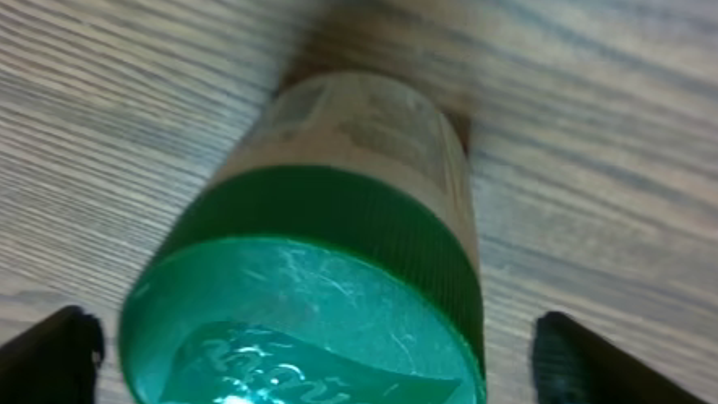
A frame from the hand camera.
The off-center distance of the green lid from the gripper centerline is 0.4 cm to the left.
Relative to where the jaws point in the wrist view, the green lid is 1.2 cm up.
